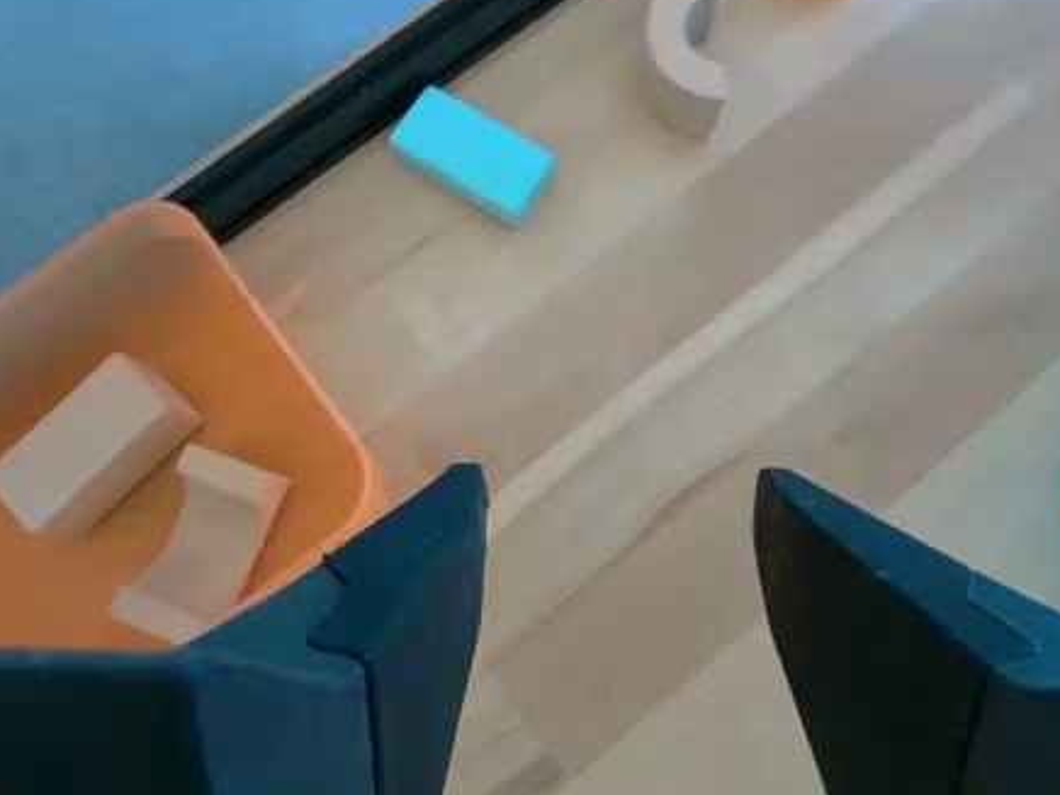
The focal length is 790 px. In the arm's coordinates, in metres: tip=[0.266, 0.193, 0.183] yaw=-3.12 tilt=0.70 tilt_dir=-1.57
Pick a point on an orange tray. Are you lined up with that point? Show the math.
Orange tray: at (54, 412)
Spot straight below the gripper: (569, 601)
Offset right in the image ≈ -0.180 m
Offset up in the image ≈ 0.060 m
Image right, in the arm's axes = (cos(yaw), sin(yaw)) = (cos(-3.12), sin(-3.12)) = (-1.000, -0.022)
Image up, in the arm's axes = (-sin(yaw), cos(yaw)) = (0.022, -1.000)
Move = offset right * image right + offset up * image up = -0.180 * (-1.000, -0.022) + 0.060 * (0.022, -1.000) = (0.181, -0.056) m
Goal = tip + move = (0.266, 0.193) + (0.181, -0.056) = (0.447, 0.137) m
Length of the move = sqrt(0.181^2 + (-0.056)^2) = 0.189 m
Lined up (within 0.02 m)? 0.189 >= 0.02, so no
